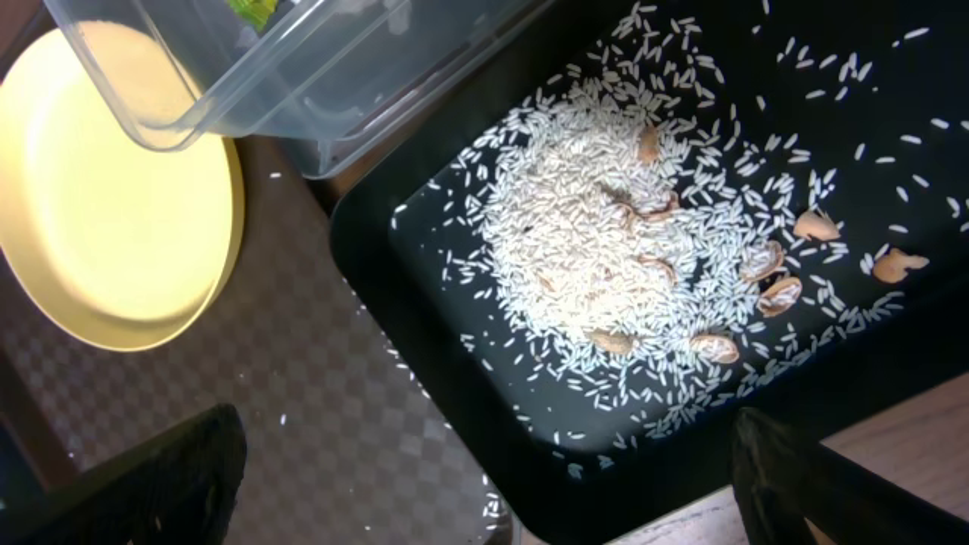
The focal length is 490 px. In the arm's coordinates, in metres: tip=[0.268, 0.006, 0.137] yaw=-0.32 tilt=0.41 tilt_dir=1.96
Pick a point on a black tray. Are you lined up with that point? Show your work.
Black tray: pixel (900, 358)
Going straight down, the gripper lands at: (564, 309)
Gap right in the picture: about 0.128 m
Gap up in the picture: about -0.008 m
Picture right, in the arm's axes = (cos(yaw), sin(yaw)) = (cos(-0.32), sin(-0.32)) = (0.949, -0.315)
Picture up, in the arm's axes = (-sin(yaw), cos(yaw)) = (0.315, 0.949)
Move = gap right * picture right + gap up * picture up = 0.128 * (0.949, -0.315) + (-0.008) * (0.315, 0.949) = (0.119, -0.048) m
New position = tip + move = (0.268, 0.006) + (0.119, -0.048) = (0.387, -0.042) m
Length of the move = sqrt(0.119^2 + (-0.048)^2) = 0.128 m
Lined up (within 0.02 m)? 0.128 >= 0.02, so no
